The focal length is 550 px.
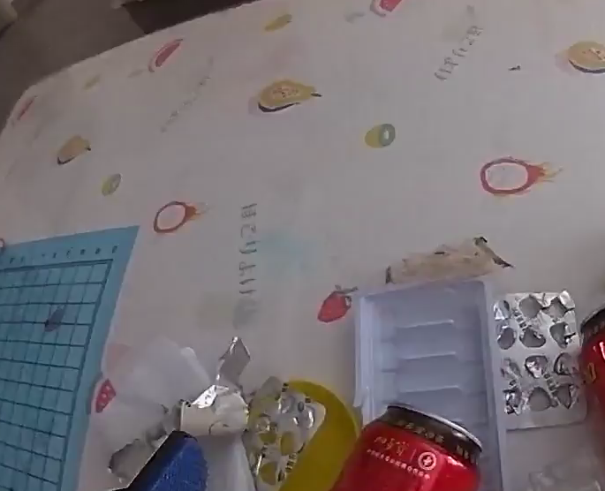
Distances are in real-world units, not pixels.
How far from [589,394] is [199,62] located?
1.695 feet

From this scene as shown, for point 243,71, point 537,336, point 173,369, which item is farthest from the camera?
point 243,71

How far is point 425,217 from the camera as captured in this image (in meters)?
0.372

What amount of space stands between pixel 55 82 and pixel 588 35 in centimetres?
70.5

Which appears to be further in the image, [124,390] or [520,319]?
[124,390]

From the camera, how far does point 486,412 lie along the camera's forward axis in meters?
0.288

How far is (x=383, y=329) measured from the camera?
0.335 m

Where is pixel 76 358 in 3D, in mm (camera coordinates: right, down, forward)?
(-201, 92, 439)

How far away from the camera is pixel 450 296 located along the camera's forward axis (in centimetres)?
32.6

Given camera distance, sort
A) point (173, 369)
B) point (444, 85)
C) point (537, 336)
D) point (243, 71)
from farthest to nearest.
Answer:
point (243, 71) > point (444, 85) > point (173, 369) > point (537, 336)

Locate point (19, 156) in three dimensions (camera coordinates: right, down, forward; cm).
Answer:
(-39.1, -12.4, 66.3)

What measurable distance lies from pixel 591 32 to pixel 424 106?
17.1cm

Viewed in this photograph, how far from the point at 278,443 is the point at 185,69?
0.445 meters

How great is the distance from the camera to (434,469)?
0.217 meters

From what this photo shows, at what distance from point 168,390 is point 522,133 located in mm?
309

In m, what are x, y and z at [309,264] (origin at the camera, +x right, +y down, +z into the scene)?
(0.005, 0.013, 0.389)

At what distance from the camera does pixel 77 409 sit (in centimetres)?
41.2

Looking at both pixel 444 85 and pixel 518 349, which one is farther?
pixel 444 85

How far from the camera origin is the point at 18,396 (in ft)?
1.476

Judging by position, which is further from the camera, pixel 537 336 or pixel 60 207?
pixel 60 207

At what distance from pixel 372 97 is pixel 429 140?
0.252ft

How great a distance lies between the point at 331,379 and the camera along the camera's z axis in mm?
339

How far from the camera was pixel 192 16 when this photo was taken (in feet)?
4.284
